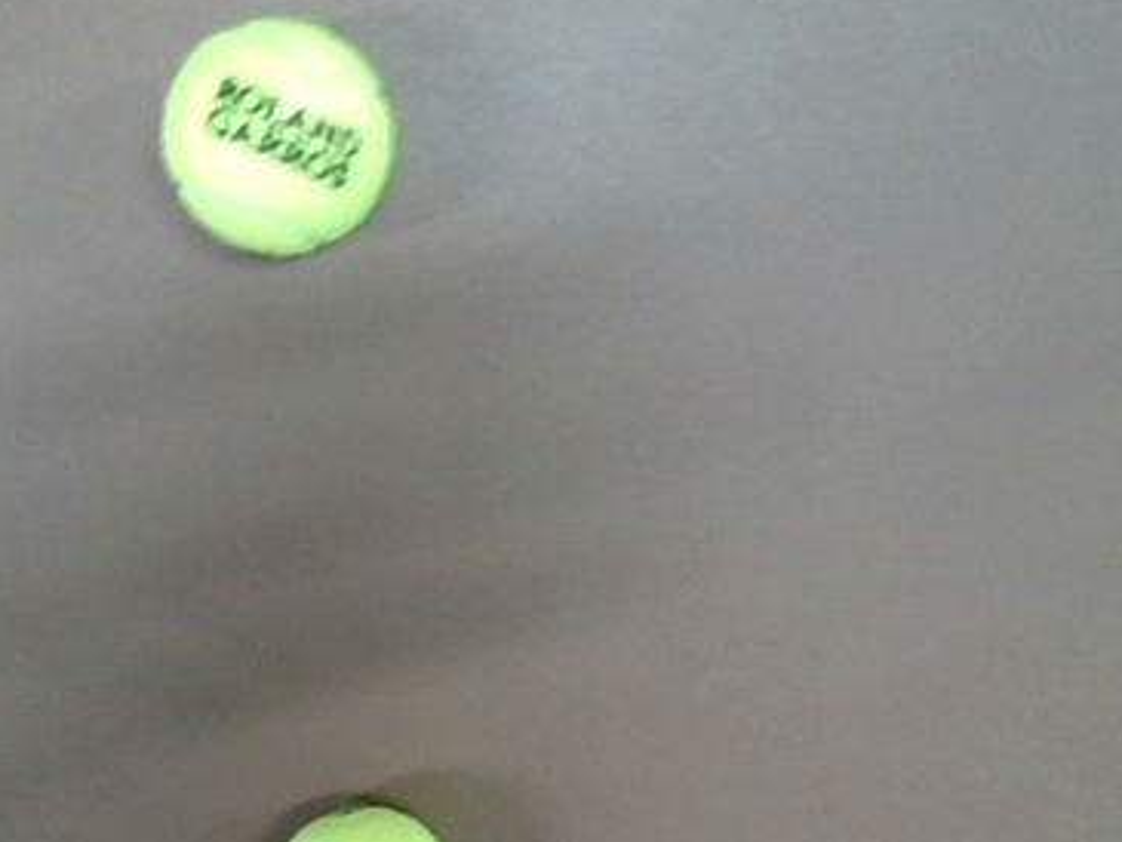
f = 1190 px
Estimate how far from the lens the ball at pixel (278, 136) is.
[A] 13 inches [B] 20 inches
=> [A] 13 inches
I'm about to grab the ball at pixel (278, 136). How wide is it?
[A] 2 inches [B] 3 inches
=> [B] 3 inches
